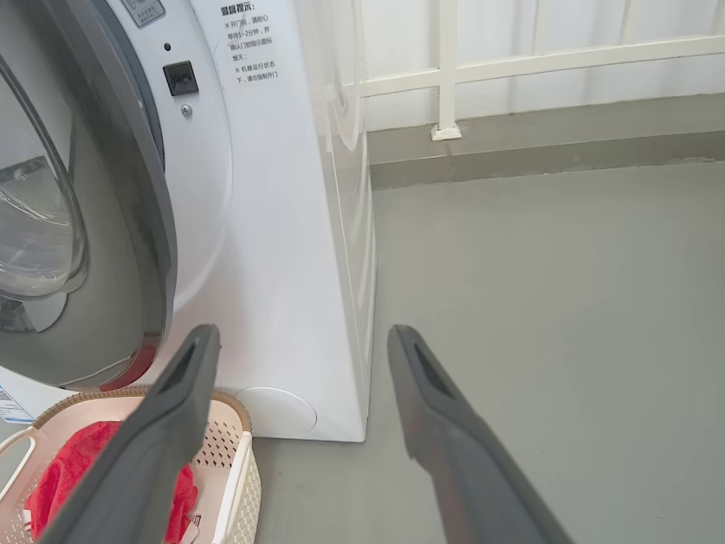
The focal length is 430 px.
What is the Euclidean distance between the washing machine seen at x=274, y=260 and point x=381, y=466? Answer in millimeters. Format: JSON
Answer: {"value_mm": 330}
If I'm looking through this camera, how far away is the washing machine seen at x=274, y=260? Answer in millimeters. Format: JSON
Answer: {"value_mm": 380}
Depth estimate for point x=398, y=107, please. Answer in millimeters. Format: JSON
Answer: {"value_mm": 1339}
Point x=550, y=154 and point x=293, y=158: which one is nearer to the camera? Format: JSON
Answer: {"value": "point x=293, y=158"}
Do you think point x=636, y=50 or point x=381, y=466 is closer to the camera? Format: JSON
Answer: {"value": "point x=381, y=466"}
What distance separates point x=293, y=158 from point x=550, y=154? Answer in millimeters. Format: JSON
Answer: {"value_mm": 998}
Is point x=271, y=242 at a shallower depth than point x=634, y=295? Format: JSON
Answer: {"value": true}
